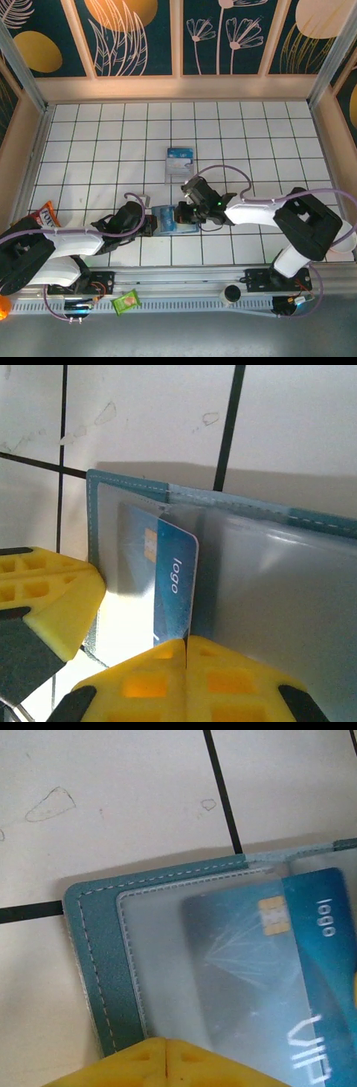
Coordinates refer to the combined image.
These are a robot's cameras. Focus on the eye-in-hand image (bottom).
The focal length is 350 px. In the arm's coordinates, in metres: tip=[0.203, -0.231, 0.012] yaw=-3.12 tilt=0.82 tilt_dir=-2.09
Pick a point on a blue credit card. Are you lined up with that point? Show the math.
Blue credit card: pixel (272, 999)
Spot straight below the gripper: (153, 1055)
Error right in the image ≈ 0.032 m
Error up in the image ≈ 0.015 m
Image right, in the arm's axes = (cos(yaw), sin(yaw)) = (cos(-3.12), sin(-3.12)) = (-1.000, -0.022)
Image up, in the arm's axes = (-sin(yaw), cos(yaw)) = (0.022, -1.000)
Move = error right * image right + error up * image up = 0.032 * (-1.000, -0.022) + 0.015 * (0.022, -1.000) = (-0.032, -0.016) m
Goal = tip + move = (0.203, -0.231) + (-0.032, -0.016) = (0.171, -0.247) m
Distance to move = sqrt((-0.032)^2 + (-0.016)^2) = 0.036 m
Lined up (within 0.02 m)? 0.036 >= 0.02, so no
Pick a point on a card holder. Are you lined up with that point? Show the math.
Card holder: pixel (97, 964)
Spot straight below the gripper: (153, 1055)
Error right in the image ≈ -0.019 m
Error up in the image ≈ 0.024 m
Image right, in the arm's axes = (cos(yaw), sin(yaw)) = (cos(-3.12), sin(-3.12)) = (-1.000, -0.022)
Image up, in the arm's axes = (-sin(yaw), cos(yaw)) = (0.022, -1.000)
Move = error right * image right + error up * image up = -0.019 * (-1.000, -0.022) + 0.024 * (0.022, -1.000) = (0.020, -0.024) m
Goal = tip + move = (0.203, -0.231) + (0.020, -0.024) = (0.223, -0.255) m
Distance to move = sqrt(0.020^2 + (-0.024)^2) = 0.031 m
Lined up (within 0.02 m)? 0.031 >= 0.02, so no
